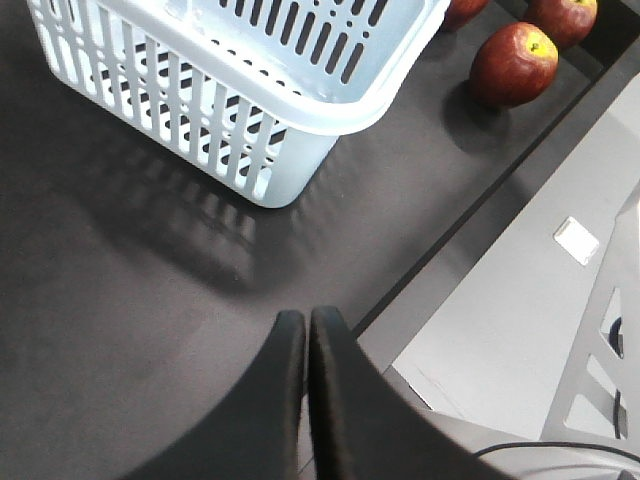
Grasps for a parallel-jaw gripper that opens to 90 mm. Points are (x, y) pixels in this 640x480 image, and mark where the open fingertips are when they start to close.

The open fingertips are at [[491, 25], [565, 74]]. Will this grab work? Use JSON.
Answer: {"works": false, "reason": "slips"}

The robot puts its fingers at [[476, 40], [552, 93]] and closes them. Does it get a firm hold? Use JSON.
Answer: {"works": true}

